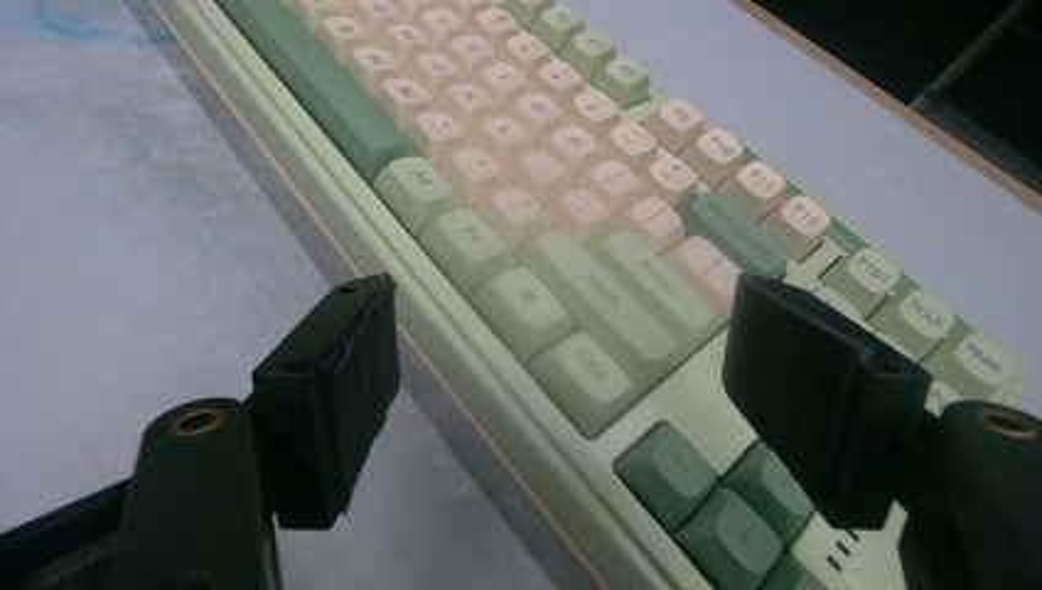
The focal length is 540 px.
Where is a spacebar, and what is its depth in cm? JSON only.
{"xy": [369, 141], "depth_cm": 15.5}
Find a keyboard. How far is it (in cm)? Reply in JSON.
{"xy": [566, 215], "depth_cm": 15.8}
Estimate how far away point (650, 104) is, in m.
0.210
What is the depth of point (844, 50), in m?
1.466
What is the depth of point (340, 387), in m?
0.071
